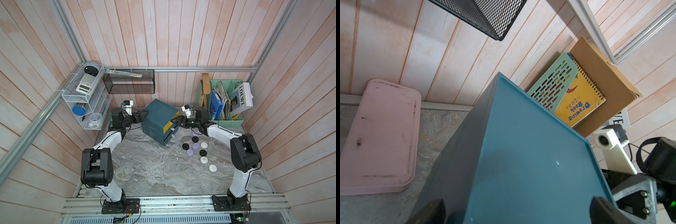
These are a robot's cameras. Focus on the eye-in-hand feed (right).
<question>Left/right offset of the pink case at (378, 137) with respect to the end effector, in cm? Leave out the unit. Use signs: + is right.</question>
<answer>-22.3</answer>
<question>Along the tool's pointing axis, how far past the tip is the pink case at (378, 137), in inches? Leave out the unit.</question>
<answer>5.7</answer>
